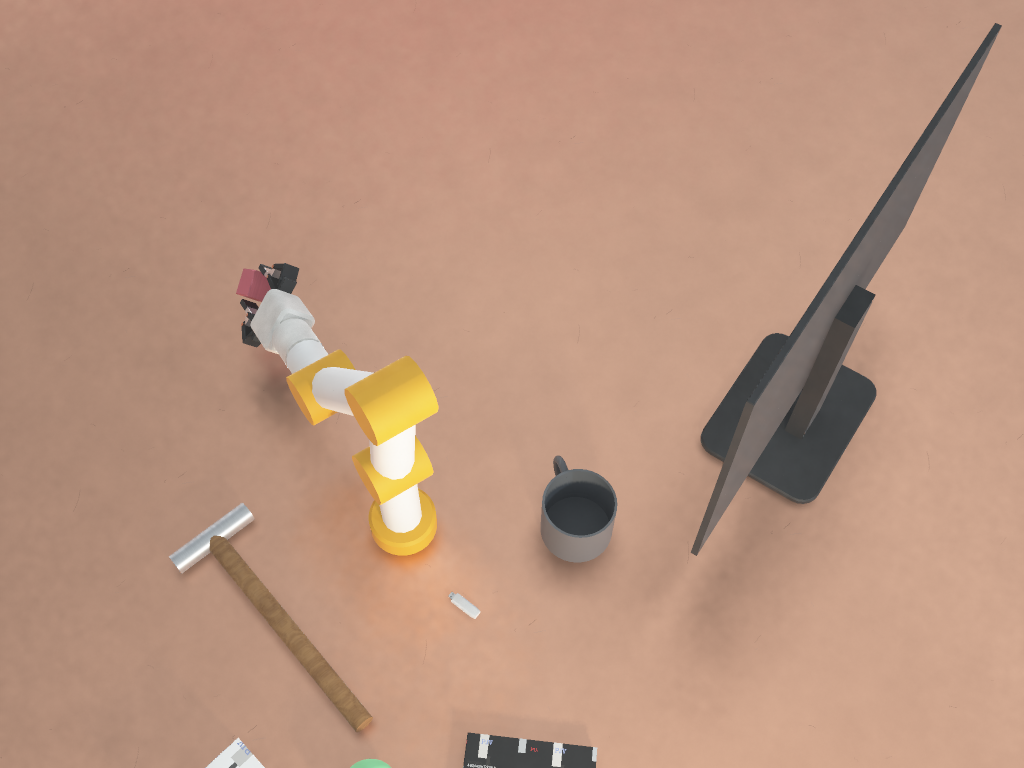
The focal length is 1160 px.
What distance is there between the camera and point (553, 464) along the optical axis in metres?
1.47

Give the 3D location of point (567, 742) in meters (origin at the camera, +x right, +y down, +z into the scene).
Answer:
(0.064, 0.415, 1.336)

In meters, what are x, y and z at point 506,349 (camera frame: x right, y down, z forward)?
(-0.008, -0.048, 1.605)

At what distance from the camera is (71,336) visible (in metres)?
1.61

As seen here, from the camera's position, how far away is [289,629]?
1376mm

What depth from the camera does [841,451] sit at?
1517 mm

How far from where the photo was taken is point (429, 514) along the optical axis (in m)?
1.44

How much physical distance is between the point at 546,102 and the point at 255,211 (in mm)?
491

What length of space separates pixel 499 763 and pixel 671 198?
0.87 meters

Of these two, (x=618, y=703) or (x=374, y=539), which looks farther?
(x=374, y=539)

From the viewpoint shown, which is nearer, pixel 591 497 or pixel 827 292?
pixel 827 292

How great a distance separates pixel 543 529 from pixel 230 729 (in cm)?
43.7

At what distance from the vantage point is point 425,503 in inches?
57.05

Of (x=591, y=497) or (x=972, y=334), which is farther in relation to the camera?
(x=972, y=334)

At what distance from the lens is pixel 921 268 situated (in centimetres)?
167.9

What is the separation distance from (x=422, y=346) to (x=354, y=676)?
46.7 centimetres

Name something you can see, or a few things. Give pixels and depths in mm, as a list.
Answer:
- hammer (270,609): 1388 mm
- block (253,285): 1521 mm

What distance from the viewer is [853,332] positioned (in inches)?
51.55
